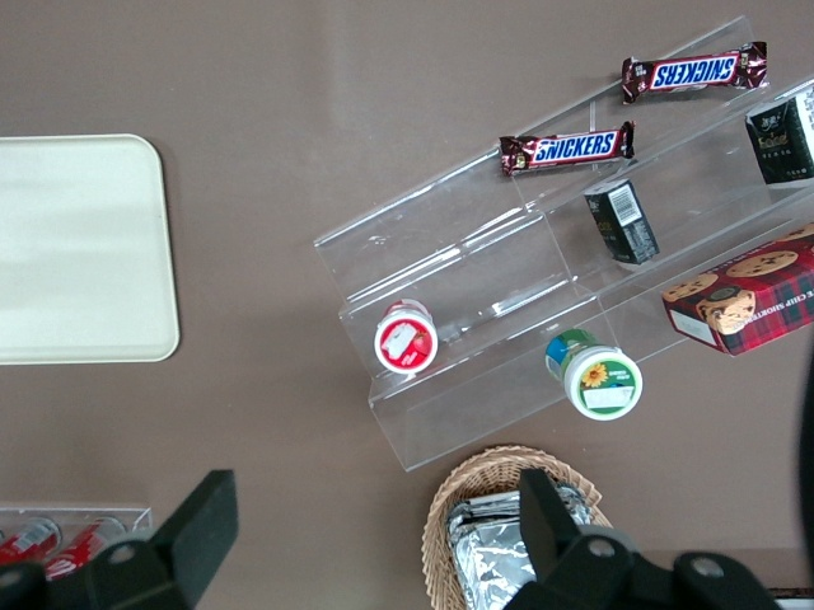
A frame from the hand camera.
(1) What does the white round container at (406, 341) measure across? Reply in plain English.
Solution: Somewhere near 5.0cm.
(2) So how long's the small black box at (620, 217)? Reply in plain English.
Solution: It's 7.5cm long.
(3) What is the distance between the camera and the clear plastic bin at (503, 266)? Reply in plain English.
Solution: It's about 56.1cm away.
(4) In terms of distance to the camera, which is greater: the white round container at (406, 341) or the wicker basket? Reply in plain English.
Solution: The farther one is the wicker basket.
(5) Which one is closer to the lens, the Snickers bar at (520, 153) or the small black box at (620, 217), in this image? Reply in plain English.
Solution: It looks like the small black box is nearer.
